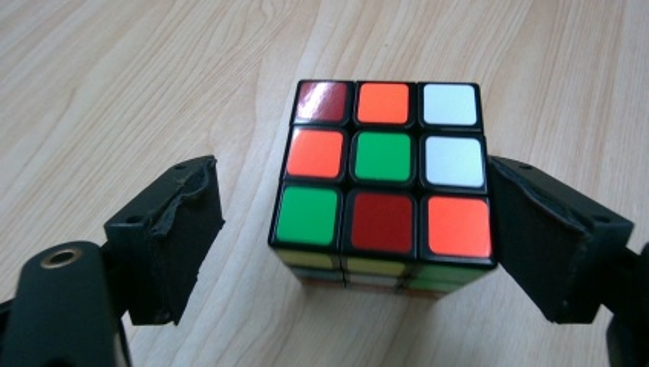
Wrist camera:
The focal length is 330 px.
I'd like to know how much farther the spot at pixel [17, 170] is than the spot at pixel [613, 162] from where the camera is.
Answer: 2.7 centimeters.
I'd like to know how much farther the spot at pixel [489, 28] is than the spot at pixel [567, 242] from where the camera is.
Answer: 12.1 centimeters.
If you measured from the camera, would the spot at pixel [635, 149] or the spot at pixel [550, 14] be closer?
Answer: The spot at pixel [635, 149].
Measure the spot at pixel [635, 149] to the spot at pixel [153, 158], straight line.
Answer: 22.6 centimeters.
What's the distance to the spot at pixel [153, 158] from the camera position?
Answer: 16.8 centimeters.
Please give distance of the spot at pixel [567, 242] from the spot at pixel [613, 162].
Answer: 11.2 centimeters.
